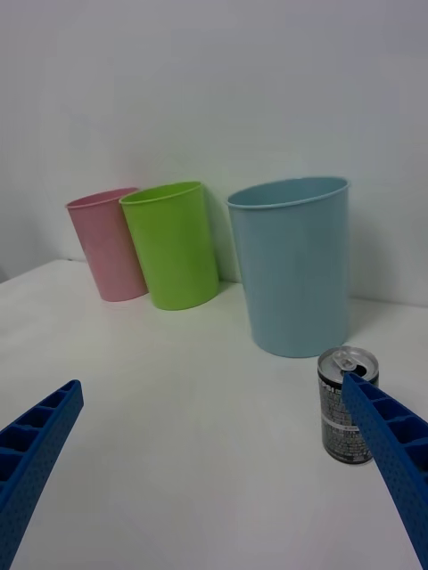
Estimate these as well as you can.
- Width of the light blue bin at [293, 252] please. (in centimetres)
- 14.2 centimetres
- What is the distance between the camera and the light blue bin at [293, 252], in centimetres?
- 42.7 centimetres
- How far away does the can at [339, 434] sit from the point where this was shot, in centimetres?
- 31.9 centimetres
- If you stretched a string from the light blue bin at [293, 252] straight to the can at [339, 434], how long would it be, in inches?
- 8.2 inches
